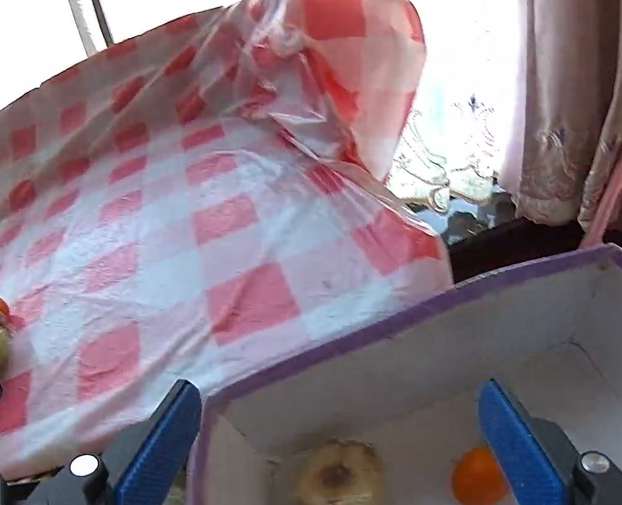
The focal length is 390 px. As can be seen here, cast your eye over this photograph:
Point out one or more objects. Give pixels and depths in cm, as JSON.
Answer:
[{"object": "purple-rimmed white box", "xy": [470, 302], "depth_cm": 22.9}, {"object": "yellow-green fruit", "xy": [340, 479], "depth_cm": 22.5}]

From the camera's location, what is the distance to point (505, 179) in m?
1.105

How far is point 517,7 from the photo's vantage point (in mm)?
730

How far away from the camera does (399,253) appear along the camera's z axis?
257mm

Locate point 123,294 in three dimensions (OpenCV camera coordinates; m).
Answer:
(-0.154, 0.032, 0.293)

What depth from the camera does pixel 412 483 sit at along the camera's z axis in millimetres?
239

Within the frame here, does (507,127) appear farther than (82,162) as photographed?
Yes

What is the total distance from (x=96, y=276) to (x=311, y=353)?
22.9 cm

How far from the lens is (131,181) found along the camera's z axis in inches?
18.09

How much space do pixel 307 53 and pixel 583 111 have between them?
0.814 m

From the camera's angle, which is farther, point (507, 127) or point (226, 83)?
point (507, 127)

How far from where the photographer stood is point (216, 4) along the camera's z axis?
2.108 feet

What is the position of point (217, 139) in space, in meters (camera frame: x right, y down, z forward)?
(-0.123, -0.148, 0.487)

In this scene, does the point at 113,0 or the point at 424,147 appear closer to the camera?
the point at 113,0

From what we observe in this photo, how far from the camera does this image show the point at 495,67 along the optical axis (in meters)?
0.877

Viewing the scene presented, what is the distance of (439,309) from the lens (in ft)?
0.742

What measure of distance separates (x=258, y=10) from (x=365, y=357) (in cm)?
40.6

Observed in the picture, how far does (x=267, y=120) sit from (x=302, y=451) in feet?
1.200
